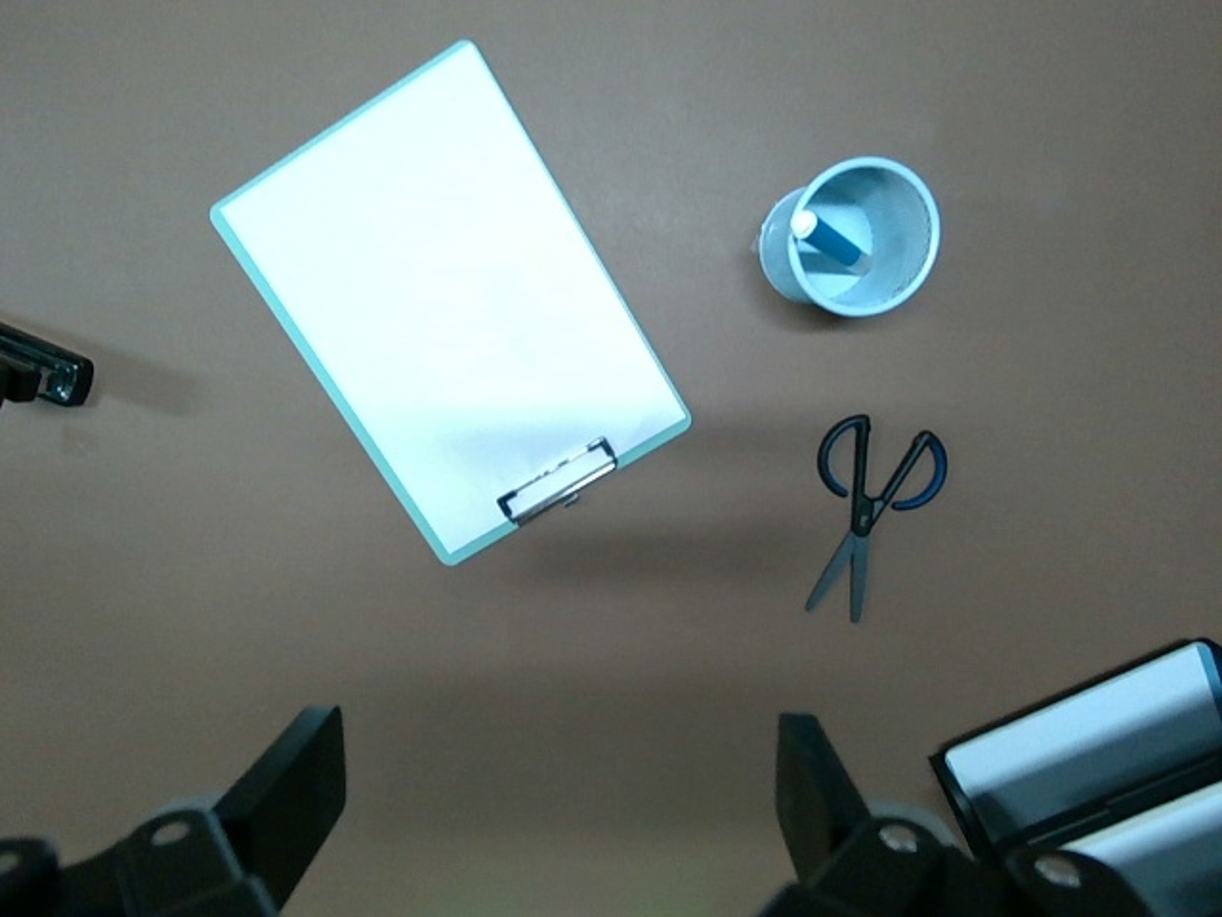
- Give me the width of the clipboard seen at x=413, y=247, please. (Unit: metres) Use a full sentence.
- The breadth of the clipboard seen at x=413, y=247 is about 0.221 m.
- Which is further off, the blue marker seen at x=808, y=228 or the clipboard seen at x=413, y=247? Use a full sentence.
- Between the blue marker seen at x=808, y=228 and the clipboard seen at x=413, y=247, the greater distance from the camera belongs to the clipboard.
